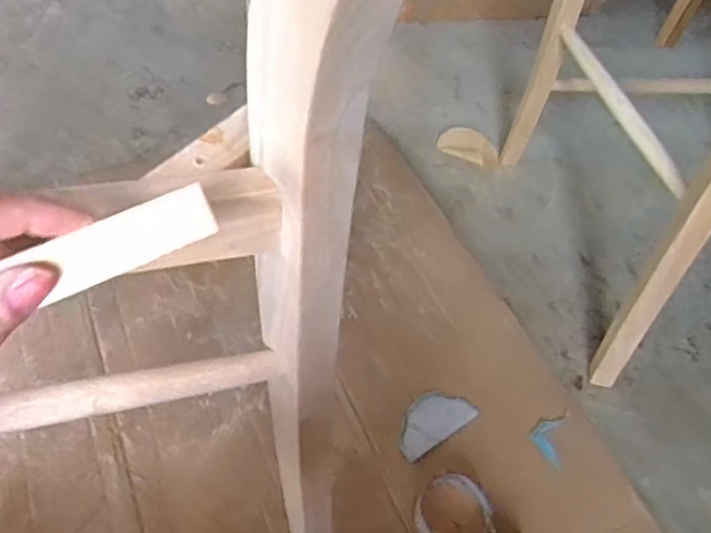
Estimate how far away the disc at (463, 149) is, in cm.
117.9
